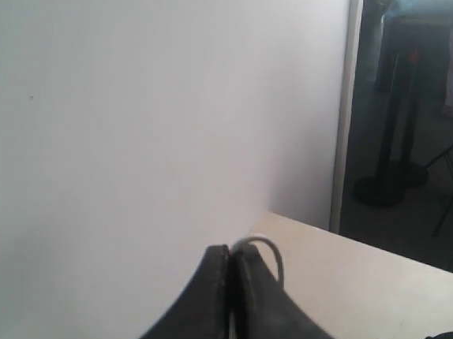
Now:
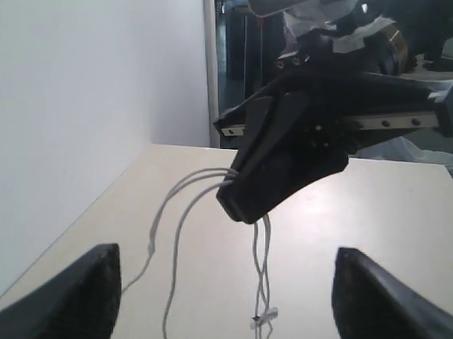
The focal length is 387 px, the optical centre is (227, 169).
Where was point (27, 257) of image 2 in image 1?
[146, 322]
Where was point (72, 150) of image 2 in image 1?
[192, 239]
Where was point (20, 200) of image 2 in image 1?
[147, 284]
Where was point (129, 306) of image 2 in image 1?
out of view
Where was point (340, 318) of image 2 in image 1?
on the gripper
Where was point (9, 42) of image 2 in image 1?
[158, 178]
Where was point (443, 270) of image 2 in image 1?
out of view
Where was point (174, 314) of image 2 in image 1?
out of view
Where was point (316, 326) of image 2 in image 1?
out of view
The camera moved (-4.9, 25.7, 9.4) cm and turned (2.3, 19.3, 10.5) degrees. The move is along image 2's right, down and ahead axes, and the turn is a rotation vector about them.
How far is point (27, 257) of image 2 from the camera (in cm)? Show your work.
Same point in image 1: (146, 322)
Lens distortion: small
With the camera's turn undone = (146, 322) rotated by (-2.3, -19.3, -10.5) degrees = (29, 389)
Shift in y = 389 − 257 = 132 px
Pixels from centre = 389 − 169 = 220 px
Depth = (focal length × move down − pixels from centre × move ahead) / shift = (387 × 25.7 − 220 × 9.4) / 132 = (9945.9 − 2068) / 132 = 7877.9 / 132 = 59.7 cm
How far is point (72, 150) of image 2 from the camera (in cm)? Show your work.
Same point in image 1: (192, 239)
Lens distortion: small
With the camera's turn undone = (192, 239) rotated by (-2.3, -19.3, -10.5) degrees = (68, 281)
Shift in y = 281 − 150 = 131 px
Pixels from centre = 281 − 169 = 112 px
Depth = (focal length × move down − pixels from centre × move ahead) / shift = (387 × 25.7 − 112 × 9.4) / 131 = (9945.9 − 1052.8) / 131 = 8893.1 / 131 = 67.9 cm
